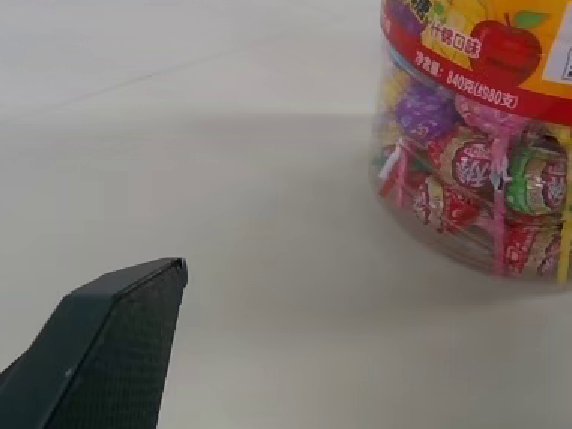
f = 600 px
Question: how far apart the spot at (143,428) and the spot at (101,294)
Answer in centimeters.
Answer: Just about 2.1 cm.

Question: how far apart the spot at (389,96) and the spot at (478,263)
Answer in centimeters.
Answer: Just about 6.8 cm.

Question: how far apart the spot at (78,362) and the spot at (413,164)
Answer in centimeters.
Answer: Just about 16.0 cm.

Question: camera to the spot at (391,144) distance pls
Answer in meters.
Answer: Roughly 0.216 m from the viewpoint.

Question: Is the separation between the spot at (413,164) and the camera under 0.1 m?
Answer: No

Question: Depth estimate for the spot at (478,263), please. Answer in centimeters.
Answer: 20.9 cm from the camera.

